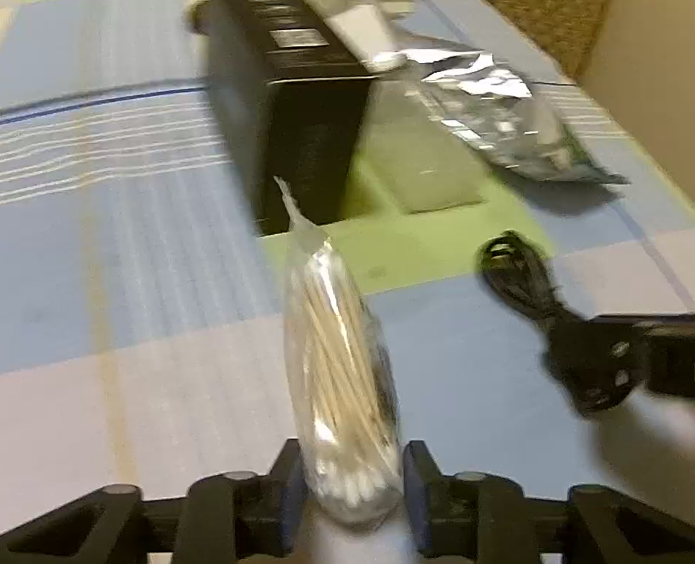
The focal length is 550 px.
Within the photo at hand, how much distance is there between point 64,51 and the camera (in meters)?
0.316

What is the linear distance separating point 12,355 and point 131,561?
0.463ft

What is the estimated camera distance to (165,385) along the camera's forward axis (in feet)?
0.618

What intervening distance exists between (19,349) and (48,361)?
0.57 inches

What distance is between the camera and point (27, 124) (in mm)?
265

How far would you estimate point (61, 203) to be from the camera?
0.770ft

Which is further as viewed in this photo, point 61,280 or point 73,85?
point 73,85

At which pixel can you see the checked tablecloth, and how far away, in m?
(80, 295), 0.205 m

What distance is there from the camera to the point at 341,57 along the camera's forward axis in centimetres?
20.6

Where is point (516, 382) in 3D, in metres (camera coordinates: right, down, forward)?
(0.070, 0.041, 0.218)

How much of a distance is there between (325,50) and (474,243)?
0.120m

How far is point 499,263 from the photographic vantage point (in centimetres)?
25.1

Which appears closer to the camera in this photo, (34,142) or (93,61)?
(34,142)

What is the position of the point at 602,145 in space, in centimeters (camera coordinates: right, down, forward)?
(18.9, -10.4, 36.8)

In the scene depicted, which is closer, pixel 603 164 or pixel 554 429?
pixel 554 429

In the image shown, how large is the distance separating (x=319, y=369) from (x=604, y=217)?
23.3 centimetres

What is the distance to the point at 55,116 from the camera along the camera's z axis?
0.273 m

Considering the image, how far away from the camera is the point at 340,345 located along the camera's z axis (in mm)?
161

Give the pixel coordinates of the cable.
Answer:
(521,273)
